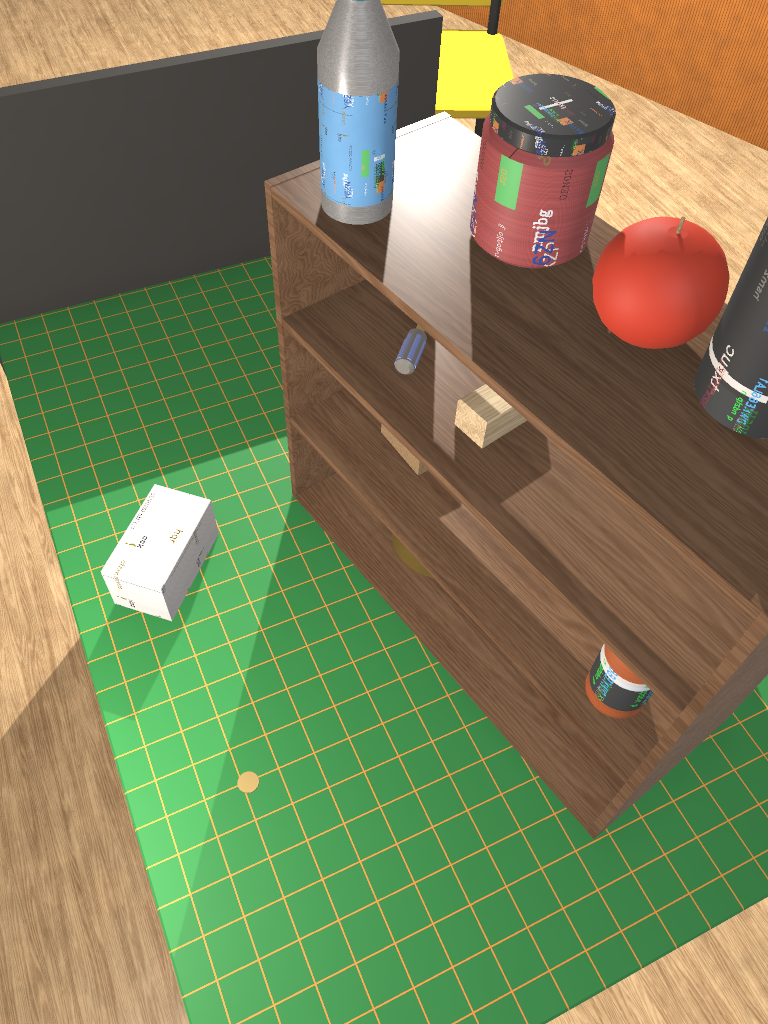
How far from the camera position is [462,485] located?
655 millimetres

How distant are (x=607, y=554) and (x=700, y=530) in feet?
0.491

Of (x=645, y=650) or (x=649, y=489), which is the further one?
(x=645, y=650)

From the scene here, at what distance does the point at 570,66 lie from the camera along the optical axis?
10.408 ft

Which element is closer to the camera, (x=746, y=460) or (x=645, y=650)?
(x=746, y=460)

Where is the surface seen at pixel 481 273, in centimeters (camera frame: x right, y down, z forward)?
(7.0, -17.0, 60.2)

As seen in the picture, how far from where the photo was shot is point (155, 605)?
33.98 inches

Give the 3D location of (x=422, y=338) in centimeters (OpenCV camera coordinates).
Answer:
(3.3, -15.0, 73.0)

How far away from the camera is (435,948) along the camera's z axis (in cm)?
70.8

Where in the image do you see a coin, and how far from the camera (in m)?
(248,782), 0.783 m

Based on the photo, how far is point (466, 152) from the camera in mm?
694

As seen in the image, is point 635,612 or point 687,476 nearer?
point 687,476

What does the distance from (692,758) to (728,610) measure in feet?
0.918

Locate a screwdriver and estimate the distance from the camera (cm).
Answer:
(411,351), 71.6 cm

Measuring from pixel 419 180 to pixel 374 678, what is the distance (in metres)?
0.470

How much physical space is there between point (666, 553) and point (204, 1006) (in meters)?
0.512

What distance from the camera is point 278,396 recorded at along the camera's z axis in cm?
107.9

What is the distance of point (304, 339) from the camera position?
2.450 ft

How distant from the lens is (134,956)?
1366 mm
